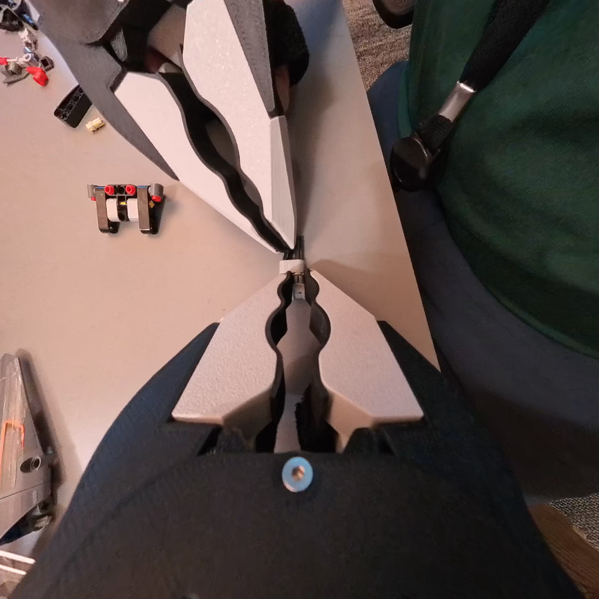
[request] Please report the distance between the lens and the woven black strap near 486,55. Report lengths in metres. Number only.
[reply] 0.089
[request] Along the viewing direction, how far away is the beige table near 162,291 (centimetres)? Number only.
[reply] 16.7
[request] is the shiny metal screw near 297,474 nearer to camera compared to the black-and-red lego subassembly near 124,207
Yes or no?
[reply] Yes
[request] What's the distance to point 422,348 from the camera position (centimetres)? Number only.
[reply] 13.8
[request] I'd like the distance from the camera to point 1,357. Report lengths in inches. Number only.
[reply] 6.9
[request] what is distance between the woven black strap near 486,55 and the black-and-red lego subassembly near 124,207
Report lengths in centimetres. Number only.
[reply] 20.6
